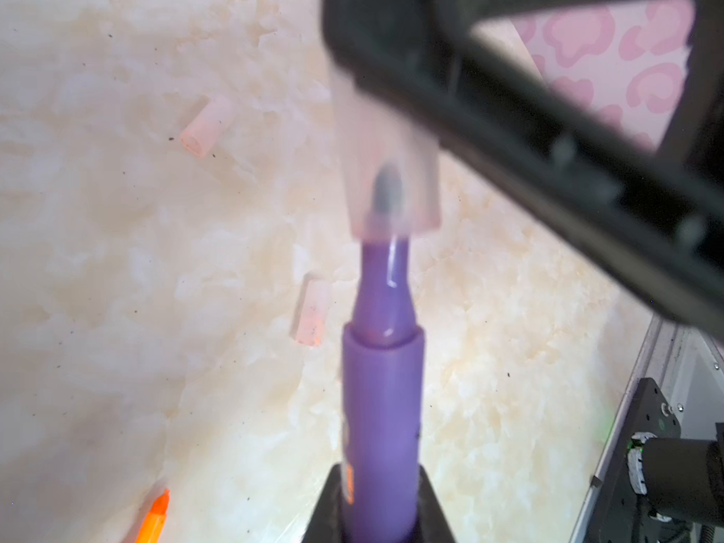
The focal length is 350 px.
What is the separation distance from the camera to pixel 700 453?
0.277 metres

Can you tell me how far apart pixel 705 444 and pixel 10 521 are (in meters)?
0.451

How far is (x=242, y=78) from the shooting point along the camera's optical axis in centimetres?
24.3

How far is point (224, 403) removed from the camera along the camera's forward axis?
0.594 feet

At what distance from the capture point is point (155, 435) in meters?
0.164

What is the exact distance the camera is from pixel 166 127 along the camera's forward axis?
209 millimetres

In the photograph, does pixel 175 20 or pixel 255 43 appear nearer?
pixel 175 20

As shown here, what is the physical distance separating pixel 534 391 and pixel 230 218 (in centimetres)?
27.0

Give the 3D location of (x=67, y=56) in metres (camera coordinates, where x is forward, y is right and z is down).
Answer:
(0.195, -0.155, -0.106)

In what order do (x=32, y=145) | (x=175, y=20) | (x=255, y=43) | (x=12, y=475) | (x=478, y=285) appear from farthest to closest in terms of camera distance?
(x=478, y=285) > (x=255, y=43) > (x=175, y=20) > (x=32, y=145) > (x=12, y=475)

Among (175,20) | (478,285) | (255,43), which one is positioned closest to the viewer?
(175,20)

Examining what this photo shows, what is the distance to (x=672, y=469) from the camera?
0.283 meters

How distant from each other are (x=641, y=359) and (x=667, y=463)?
0.136 meters

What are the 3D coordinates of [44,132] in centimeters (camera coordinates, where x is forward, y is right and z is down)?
(18.0, -15.4, -6.3)

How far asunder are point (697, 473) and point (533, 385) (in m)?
0.140

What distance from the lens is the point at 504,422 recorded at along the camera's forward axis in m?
0.268

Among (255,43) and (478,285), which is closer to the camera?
(255,43)

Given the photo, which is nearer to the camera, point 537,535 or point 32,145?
point 32,145

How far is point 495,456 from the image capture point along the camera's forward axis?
0.832 feet

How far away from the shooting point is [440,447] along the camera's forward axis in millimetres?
234

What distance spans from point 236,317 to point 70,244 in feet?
0.263

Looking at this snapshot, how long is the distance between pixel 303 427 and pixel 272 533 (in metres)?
0.048

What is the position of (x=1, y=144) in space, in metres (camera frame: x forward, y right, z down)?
(0.170, -0.165, -0.054)
